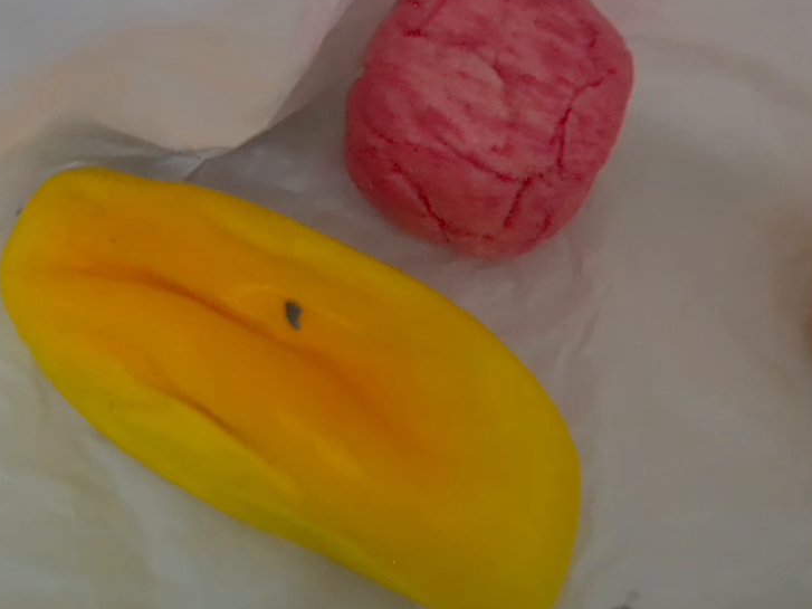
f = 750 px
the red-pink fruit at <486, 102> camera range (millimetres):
159
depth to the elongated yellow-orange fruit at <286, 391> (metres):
0.15
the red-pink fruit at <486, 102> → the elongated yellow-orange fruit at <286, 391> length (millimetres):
69
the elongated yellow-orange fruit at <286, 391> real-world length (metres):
0.13
